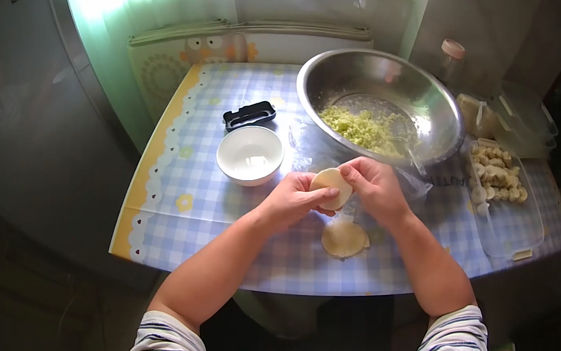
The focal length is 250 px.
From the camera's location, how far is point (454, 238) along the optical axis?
1.205 feet

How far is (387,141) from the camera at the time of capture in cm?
45.2

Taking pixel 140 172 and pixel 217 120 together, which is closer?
pixel 140 172

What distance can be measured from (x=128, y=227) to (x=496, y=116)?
2.884 ft

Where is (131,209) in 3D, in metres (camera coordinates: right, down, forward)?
(-0.288, 0.069, 0.407)

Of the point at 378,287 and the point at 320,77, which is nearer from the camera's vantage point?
the point at 378,287

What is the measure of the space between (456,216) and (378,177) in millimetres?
237

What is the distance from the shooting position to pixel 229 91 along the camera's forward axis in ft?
1.921

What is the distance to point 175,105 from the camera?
55.8 cm

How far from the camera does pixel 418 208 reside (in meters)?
0.404

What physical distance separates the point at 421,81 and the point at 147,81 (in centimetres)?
84.0

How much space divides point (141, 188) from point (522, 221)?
2.782 ft

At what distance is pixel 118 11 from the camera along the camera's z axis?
54.6 cm

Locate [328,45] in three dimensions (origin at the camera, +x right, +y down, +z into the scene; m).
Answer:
(0.122, -0.350, 0.589)

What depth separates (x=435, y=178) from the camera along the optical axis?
0.435 metres

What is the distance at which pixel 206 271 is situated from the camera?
0.296 m

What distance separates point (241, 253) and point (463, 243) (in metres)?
0.398

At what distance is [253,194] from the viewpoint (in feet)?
1.409

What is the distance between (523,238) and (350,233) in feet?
1.434

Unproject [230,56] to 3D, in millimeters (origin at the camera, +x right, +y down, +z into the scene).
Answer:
(-155, -349, 662)
